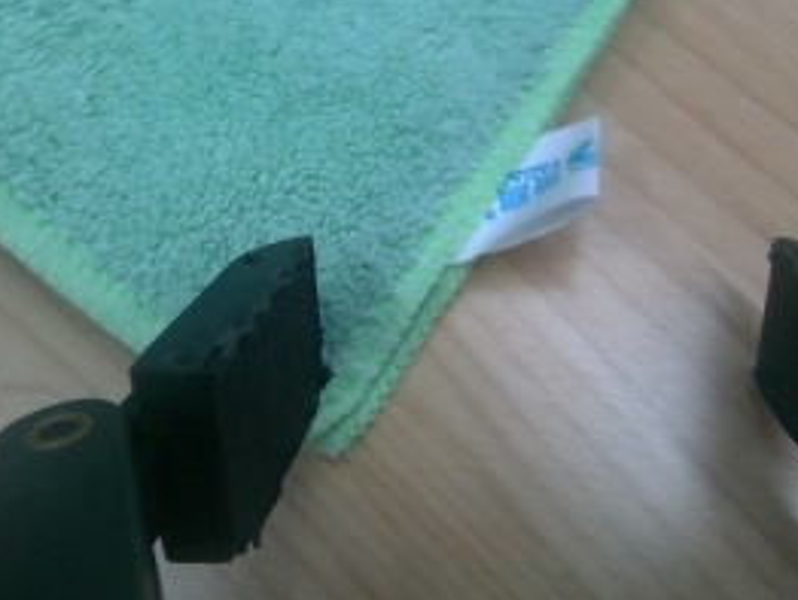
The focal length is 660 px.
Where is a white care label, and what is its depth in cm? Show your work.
Location: (531, 190)
Edges: (479, 257), (602, 134)
Size in the image = sqrt((602 - 479)^2 + (257 - 134)^2) = 174 px
Physical size: about 2.6 cm
Distance = focal length * physical size / size in the image = 660 * 2.6 / 174 = 9.9 cm
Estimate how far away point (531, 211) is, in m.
0.10
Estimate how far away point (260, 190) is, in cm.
10.1
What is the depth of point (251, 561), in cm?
9.6
